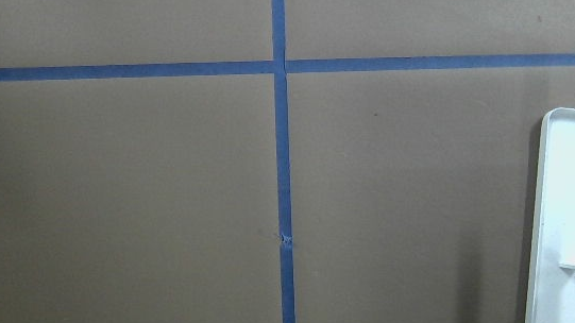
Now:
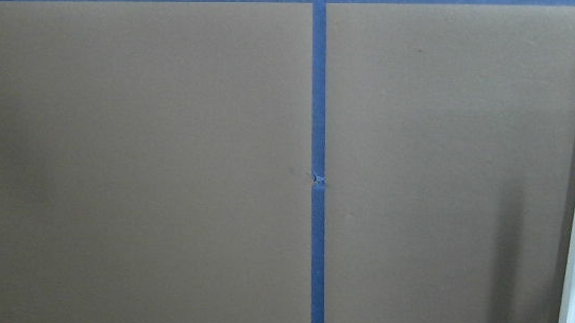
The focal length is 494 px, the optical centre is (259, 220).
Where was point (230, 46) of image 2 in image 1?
[197, 116]
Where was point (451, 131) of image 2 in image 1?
[409, 188]
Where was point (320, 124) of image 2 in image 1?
[285, 187]
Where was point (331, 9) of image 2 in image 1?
[291, 78]
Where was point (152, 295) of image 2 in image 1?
out of view
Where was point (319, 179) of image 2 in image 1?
[286, 238]
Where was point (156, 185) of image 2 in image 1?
[131, 250]
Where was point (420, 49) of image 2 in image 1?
[376, 113]
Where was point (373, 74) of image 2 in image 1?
[333, 138]
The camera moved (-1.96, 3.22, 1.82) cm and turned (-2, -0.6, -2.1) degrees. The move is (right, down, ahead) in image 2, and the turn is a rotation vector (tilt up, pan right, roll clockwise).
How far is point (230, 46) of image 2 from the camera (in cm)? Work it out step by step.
Same point in image 1: (197, 116)
Lens distortion: small
Without the rotation = (197, 116) rotated by (2, 0.6, 2.1) degrees = (206, 96)
Disparity in y = 96 − 46 = 50 px
Pixels from centre = 96 − 220 = -124 px
Depth = (focal length × move down − pixels from centre × move ahead) / disparity = (494 × 3.22 − (-124) × 1.82) / 50 = (1590.68 − (-225.68)) / 50 = 1816.36 / 50 = 36.3 cm
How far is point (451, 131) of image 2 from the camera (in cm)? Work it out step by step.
Same point in image 1: (409, 188)
Lens distortion: small
Without the rotation = (409, 188) rotated by (2, 0.6, 2.1) degrees = (416, 176)
Disparity in y = 176 − 131 = 45 px
Pixels from centre = 176 − 220 = -44 px
Depth = (focal length × move down − pixels from centre × move ahead) / disparity = (494 × 3.22 − (-44) × 1.82) / 45 = (1590.68 − (-80.08)) / 45 = 1670.76 / 45 = 37.1 cm
